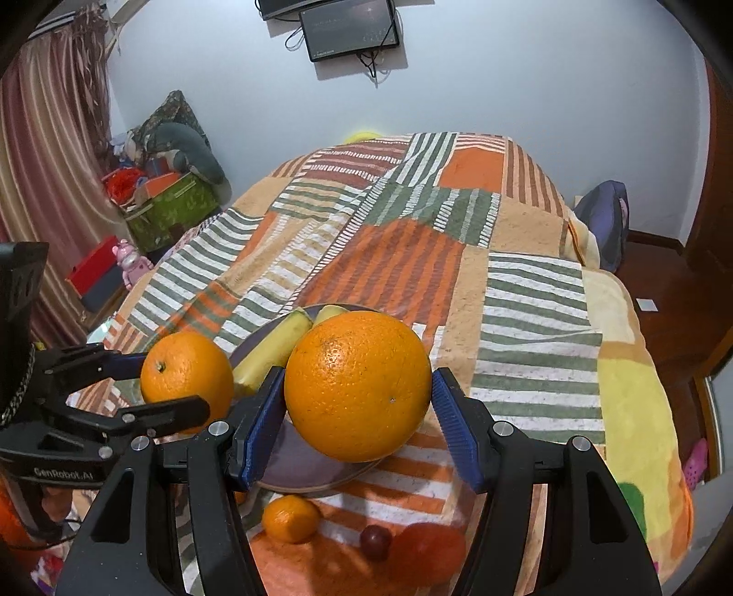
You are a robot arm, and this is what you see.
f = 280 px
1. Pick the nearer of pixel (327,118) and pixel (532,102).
Pixel (532,102), I think.
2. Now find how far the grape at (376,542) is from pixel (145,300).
Roughly 18.3 inches.
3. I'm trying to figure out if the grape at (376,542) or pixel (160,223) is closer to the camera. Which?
Should be the grape at (376,542).
